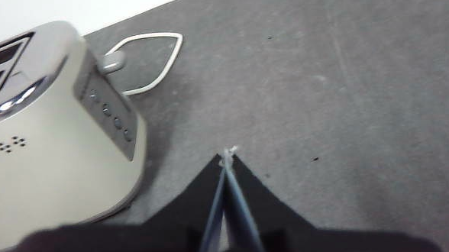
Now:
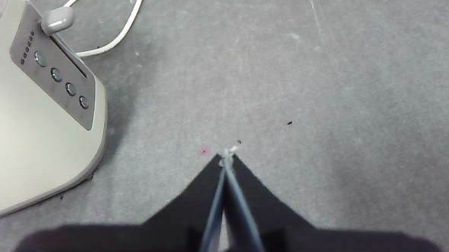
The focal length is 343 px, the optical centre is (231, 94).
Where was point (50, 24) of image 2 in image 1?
[105, 66]
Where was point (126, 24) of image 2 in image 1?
[165, 66]
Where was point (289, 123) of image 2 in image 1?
[315, 159]
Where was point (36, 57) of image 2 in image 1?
[92, 94]
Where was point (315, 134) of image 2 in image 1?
[341, 170]
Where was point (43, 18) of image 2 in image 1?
[99, 61]
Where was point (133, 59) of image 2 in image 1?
[170, 98]
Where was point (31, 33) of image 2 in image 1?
[89, 74]
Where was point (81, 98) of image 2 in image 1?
[125, 131]
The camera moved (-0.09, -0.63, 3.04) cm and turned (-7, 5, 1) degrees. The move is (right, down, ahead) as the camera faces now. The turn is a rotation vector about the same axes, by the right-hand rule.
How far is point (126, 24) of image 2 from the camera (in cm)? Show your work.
Match in image 1: (165, 66)
Lens distortion: small
Corrected for the turn = (165, 66) rotated by (7, -5, -1) degrees = (131, 24)
Disparity in x = 131 - 126 = 5 px, too small to triangulate
Estimated depth: about 52.4 cm
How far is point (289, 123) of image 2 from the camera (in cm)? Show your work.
Match in image 1: (315, 159)
Lens distortion: small
Corrected for the turn = (315, 159) rotated by (7, -5, -1) degrees = (284, 114)
Disparity in y = 114 - 123 = -9 px, too small to triangulate
Estimated depth: about 33.4 cm
